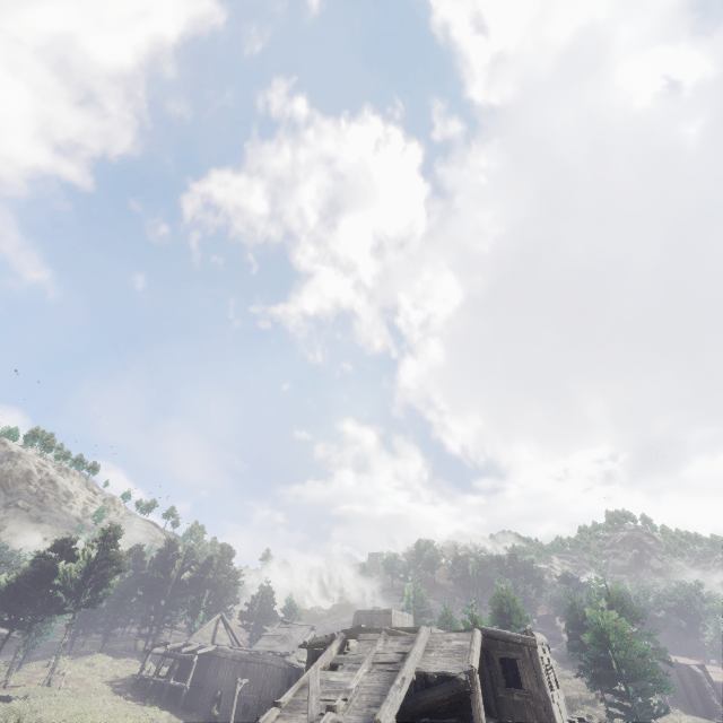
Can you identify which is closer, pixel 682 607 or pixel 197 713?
pixel 197 713

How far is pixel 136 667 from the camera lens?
4669 cm

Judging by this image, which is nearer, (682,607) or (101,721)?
(101,721)

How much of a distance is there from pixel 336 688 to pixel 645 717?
24.1m

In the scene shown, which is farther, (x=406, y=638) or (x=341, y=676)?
(x=406, y=638)

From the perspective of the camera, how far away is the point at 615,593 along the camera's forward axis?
36.0 meters

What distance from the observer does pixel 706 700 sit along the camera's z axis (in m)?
39.3

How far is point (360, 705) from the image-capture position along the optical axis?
13.3 m

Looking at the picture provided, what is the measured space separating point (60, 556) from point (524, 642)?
153ft

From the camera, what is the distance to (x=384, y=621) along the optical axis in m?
34.7

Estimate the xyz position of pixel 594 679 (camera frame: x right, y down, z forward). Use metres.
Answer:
(16.85, 22.97, 26.11)

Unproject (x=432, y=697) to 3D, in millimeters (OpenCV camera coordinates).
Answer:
(2715, 12921, 13898)

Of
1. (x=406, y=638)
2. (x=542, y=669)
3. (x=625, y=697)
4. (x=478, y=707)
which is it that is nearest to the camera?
(x=478, y=707)

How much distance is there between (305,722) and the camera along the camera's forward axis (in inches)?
512

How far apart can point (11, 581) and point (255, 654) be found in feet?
82.3

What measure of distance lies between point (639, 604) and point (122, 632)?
10552 cm

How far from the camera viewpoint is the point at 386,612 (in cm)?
3506

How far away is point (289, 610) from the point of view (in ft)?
234

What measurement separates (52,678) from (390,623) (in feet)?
106

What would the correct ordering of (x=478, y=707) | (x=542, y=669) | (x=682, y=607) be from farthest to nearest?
(x=682, y=607) > (x=542, y=669) > (x=478, y=707)

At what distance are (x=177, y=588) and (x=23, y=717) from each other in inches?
1569

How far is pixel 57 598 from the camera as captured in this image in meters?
37.2

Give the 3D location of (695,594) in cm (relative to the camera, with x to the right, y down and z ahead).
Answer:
(6054, 4231, 6556)
